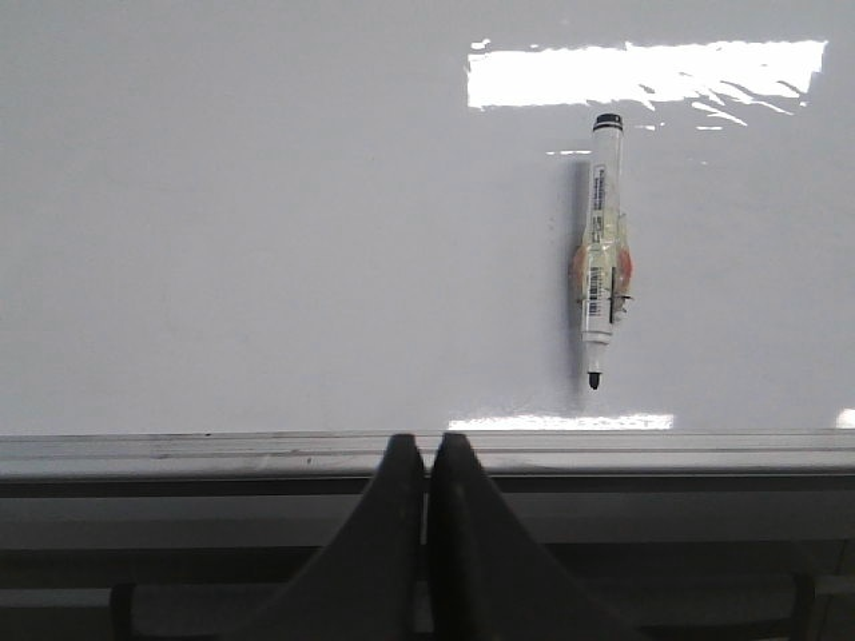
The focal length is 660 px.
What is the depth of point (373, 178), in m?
0.35
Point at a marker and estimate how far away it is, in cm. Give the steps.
Location: (601, 263)
Edges: (577, 251), (628, 251)
Apparent size = 628 - 577 = 51 px
Real size ≈ 2.6 cm
Depth = focal length * real size / apparent size = 660 * 2.6 / 51 = 33.6 cm
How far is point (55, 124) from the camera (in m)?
0.36
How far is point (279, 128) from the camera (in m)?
0.36
